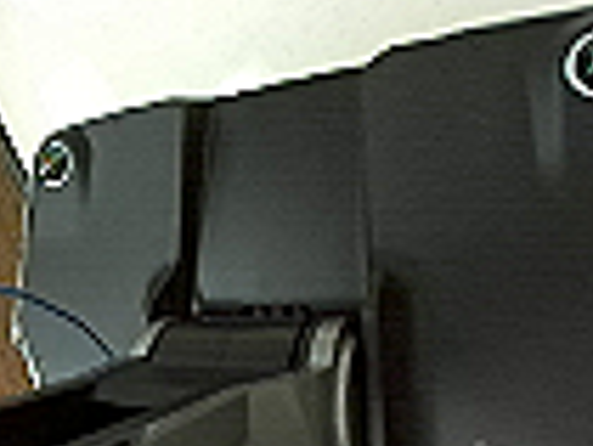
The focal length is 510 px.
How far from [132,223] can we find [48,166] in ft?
0.485

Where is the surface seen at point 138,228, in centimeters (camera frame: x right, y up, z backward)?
(-16.9, -0.6, -53.1)

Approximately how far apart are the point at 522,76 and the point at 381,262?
7.08 inches

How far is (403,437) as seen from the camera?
0.399m

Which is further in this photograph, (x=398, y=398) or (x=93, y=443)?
(x=398, y=398)

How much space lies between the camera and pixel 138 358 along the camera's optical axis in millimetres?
382

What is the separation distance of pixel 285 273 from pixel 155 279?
0.446 feet

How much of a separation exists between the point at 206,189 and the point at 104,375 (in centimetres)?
26.1

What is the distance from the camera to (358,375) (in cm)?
37.5

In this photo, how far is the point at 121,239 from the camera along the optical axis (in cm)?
53.8

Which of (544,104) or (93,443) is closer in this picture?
(93,443)

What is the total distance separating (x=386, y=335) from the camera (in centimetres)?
41.2

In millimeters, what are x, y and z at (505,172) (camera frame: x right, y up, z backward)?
(159, 39, -416)

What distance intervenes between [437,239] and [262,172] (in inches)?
7.50

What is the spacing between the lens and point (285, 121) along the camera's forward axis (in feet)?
1.716

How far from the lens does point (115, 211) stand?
545 millimetres

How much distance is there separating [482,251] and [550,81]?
0.452 ft

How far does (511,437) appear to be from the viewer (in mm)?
387

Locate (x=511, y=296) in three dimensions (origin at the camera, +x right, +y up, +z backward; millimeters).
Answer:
(159, -56, -403)

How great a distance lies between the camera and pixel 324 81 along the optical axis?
511 mm

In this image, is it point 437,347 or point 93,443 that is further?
point 437,347

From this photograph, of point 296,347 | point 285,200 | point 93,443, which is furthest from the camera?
point 285,200

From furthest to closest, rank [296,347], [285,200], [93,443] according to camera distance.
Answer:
[285,200]
[296,347]
[93,443]
